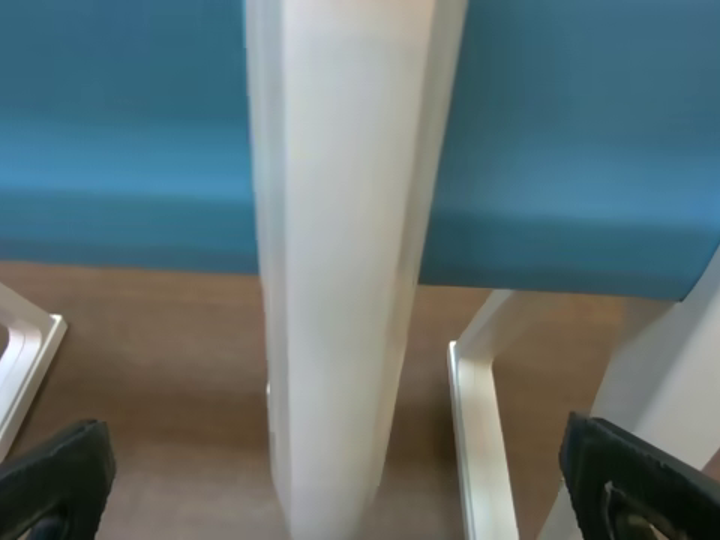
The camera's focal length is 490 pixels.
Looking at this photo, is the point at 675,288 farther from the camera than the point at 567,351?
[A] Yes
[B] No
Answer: B
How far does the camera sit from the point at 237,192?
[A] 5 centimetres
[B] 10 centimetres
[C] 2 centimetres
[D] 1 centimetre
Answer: B
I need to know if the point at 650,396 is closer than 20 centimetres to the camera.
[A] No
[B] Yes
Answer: B
